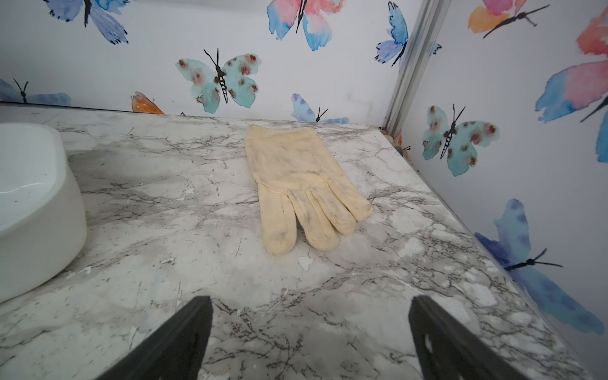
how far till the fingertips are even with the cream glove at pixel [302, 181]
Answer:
about 19.7 cm
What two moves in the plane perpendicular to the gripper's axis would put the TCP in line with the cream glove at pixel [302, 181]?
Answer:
0.6 cm to the left; 3.2 cm down
